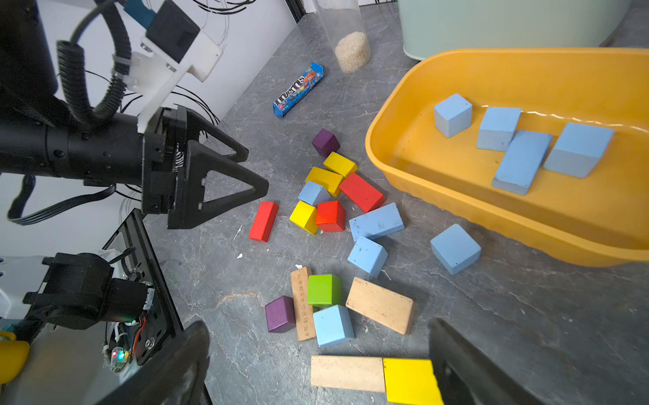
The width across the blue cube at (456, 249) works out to 3.3 centimetres.
